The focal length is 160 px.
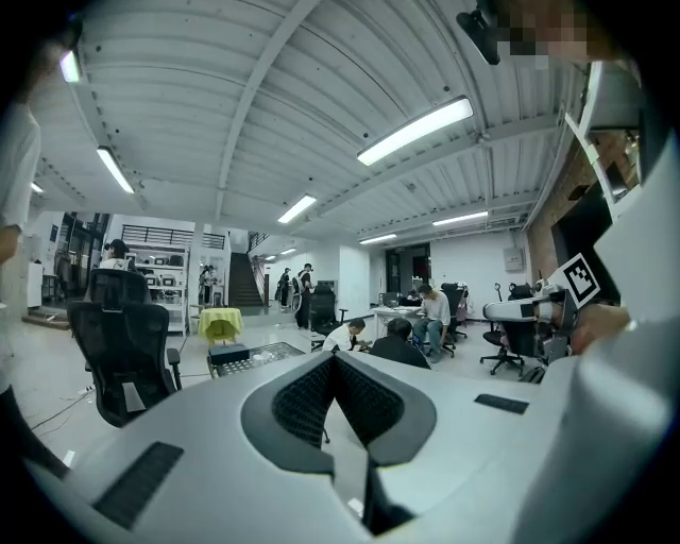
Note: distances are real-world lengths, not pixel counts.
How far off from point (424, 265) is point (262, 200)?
490.5 centimetres

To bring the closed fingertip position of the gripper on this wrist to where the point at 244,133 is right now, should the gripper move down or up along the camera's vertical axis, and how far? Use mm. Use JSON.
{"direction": "up", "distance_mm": 1701}

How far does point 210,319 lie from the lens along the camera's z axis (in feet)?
6.255

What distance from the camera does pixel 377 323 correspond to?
8.458ft

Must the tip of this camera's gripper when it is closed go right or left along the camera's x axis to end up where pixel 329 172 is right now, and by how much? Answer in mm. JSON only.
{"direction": "left", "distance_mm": 99}

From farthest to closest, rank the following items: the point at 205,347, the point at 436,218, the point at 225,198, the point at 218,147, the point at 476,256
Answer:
the point at 476,256
the point at 436,218
the point at 225,198
the point at 205,347
the point at 218,147

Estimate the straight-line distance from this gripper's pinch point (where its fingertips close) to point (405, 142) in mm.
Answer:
1851

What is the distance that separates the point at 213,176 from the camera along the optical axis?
2.044 metres

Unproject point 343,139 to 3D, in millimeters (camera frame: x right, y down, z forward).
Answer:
(98, -1618, 1625)

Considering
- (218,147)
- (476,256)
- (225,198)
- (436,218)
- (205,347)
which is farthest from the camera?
(476,256)

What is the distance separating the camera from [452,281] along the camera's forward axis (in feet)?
14.628

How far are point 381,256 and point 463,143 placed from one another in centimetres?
432.0

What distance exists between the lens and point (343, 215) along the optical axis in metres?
3.810

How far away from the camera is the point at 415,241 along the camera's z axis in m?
4.888

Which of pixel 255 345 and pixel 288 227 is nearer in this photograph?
pixel 255 345

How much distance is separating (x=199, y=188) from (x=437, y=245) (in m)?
6.560

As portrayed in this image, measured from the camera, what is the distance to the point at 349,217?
12.858 feet

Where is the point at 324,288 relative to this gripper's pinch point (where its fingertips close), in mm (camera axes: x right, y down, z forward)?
(-223, 269, 2939)

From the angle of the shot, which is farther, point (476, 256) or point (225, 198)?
point (476, 256)

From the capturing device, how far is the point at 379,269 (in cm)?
560.6

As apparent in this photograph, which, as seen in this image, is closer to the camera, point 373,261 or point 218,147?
point 218,147

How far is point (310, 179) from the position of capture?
7.969ft

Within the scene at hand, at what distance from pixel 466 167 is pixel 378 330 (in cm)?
302.4

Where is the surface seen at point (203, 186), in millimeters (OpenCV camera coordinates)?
(-2392, -1548, 2193)

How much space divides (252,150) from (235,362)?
7.893 feet

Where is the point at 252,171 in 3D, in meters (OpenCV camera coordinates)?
(-1.312, -1.581, 2.107)

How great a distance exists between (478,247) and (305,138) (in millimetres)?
5388
